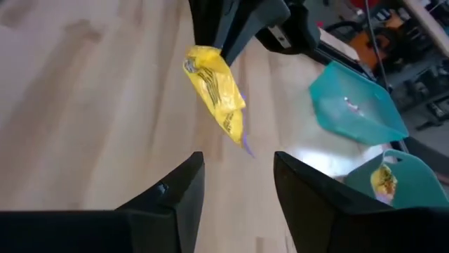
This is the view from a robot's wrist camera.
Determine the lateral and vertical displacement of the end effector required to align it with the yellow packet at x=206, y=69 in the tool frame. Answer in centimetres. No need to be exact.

left by 2, then up by 4

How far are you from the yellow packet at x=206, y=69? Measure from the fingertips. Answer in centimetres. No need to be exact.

7

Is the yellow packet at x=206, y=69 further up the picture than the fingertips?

yes

